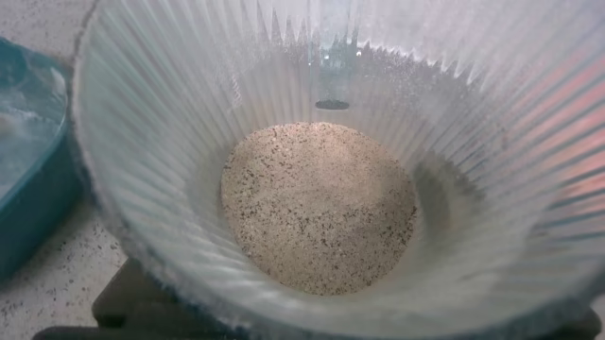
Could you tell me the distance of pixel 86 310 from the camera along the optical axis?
0.713 feet

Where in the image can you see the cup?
(142,142)

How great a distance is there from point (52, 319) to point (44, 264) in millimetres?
41

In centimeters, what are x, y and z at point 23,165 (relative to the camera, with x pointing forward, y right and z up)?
(25.8, -23.5, 0.7)

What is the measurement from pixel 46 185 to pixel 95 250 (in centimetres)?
6.8

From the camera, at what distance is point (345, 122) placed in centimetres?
15.7

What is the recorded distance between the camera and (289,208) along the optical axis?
5.52 inches

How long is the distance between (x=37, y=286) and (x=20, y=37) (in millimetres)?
268

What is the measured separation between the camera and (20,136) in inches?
10.53

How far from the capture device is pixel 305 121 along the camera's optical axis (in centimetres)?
15.8

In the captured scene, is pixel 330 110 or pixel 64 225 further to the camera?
pixel 64 225

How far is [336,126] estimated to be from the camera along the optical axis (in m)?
0.157

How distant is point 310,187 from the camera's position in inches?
5.67

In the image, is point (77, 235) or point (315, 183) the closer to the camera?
point (315, 183)

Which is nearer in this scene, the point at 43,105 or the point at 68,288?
the point at 68,288

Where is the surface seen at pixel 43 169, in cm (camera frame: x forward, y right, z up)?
(17.8, -15.1, 0.2)

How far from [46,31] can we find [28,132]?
133 millimetres

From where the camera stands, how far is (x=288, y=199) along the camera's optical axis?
0.464 ft
